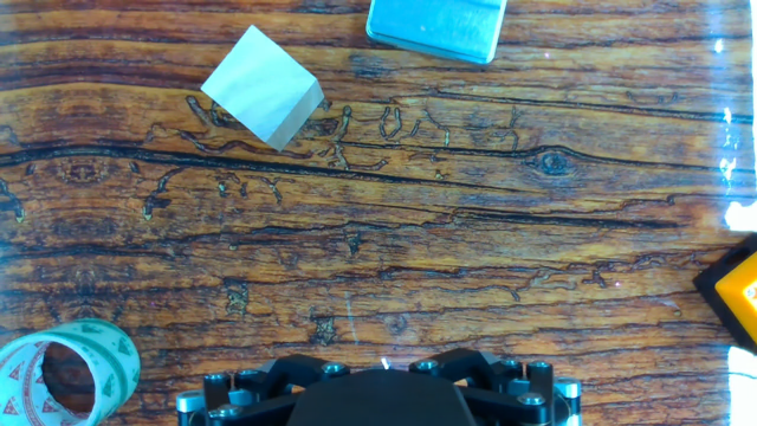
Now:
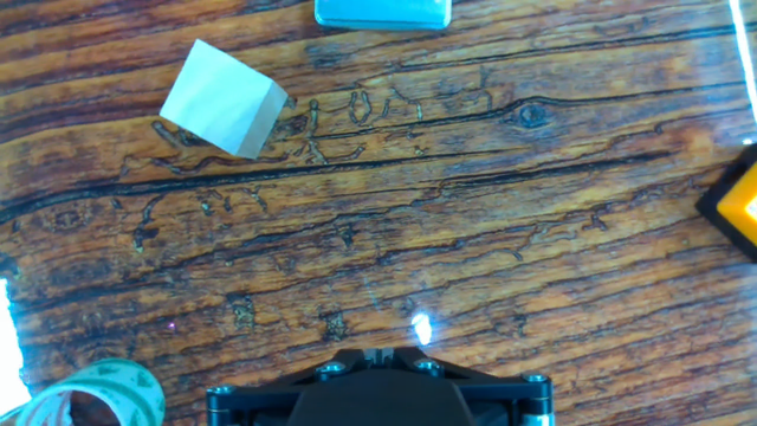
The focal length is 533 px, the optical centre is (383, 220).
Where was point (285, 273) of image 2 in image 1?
[286, 268]
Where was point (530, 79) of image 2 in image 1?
[558, 129]
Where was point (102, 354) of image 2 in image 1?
[87, 313]
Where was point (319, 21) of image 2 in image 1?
[369, 34]
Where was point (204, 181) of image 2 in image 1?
[225, 163]
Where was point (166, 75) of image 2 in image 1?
[210, 54]
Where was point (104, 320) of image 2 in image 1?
[97, 279]
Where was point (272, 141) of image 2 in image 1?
[300, 137]
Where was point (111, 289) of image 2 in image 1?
[111, 250]
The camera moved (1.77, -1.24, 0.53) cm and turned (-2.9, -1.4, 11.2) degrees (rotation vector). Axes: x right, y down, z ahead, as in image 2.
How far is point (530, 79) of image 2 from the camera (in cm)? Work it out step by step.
Same point in image 1: (558, 129)
Lens distortion: small
Corrected for the turn = (558, 129) rotated by (2.9, 1.4, -11.2) degrees = (550, 66)
Shift in x = 550 − 530 = 20 px
Pixels from centre = 550 − 383 = 167 px
Depth = (focal length × move right − pixels from centre × move ahead) / shift = (533 × 1.77 − 167 × 0.53) / 20 = (943.41 − 88.51) / 20 = 854.9 / 20 = 42.7 cm
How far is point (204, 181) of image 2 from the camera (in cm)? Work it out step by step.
Same point in image 1: (225, 163)
Lens distortion: small
Corrected for the turn = (225, 163) rotated by (2.9, 1.4, -11.2) degrees = (228, 167)
Shift in x = 228 − 204 = 24 px
Pixels from centre = 228 − 383 = -155 px
Depth = (focal length × move right − pixels from centre × move ahead) / shift = (533 × 1.77 − (-155) × 0.53) / 24 = (943.41 − (-82.15)) / 24 = 1025.56 / 24 = 42.7 cm
